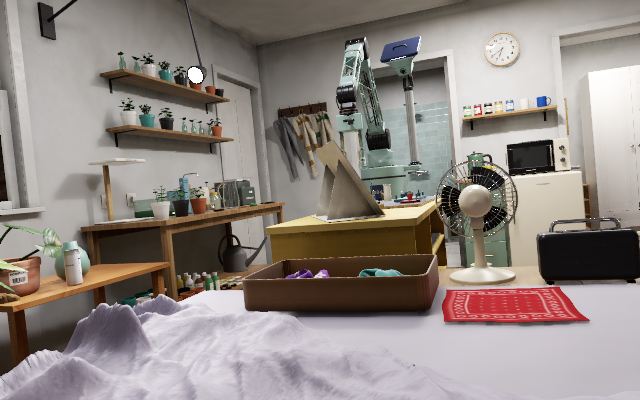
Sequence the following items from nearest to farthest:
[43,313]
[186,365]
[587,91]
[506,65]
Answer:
[186,365]
[43,313]
[506,65]
[587,91]

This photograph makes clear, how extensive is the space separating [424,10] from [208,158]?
2470mm

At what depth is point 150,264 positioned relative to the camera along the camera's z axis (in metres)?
2.22

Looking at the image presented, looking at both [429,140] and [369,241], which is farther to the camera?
[429,140]

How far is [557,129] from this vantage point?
4.05 m

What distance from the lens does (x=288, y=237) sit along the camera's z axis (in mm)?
1503

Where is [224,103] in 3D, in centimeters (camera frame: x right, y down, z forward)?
(-90.8, -91.8, 434.7)

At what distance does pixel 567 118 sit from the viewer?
620.8 centimetres

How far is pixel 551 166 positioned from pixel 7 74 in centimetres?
372.2

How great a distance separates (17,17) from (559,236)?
2.65 metres

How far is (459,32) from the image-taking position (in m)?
4.26

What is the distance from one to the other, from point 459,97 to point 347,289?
3.68 metres

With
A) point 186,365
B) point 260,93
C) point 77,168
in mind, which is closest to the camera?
point 186,365

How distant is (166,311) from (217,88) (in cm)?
341.2

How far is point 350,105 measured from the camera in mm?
2152

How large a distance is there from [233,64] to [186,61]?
0.80 meters

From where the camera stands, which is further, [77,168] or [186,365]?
[77,168]

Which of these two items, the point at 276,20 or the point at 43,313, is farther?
the point at 276,20

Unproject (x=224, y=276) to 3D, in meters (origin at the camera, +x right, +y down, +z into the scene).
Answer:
(-0.734, 0.588, 3.515)

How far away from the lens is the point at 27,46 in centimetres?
237.1

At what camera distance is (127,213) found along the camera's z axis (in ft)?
9.67

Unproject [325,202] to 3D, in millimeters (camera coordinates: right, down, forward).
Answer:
(22, 10, 1799)

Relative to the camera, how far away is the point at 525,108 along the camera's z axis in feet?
13.15
